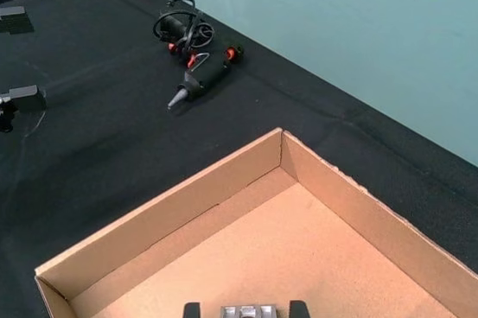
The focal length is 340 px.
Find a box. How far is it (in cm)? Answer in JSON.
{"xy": [269, 225], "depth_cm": 26.0}
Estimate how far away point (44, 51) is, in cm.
45.7
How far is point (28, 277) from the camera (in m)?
0.250
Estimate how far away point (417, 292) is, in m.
0.219
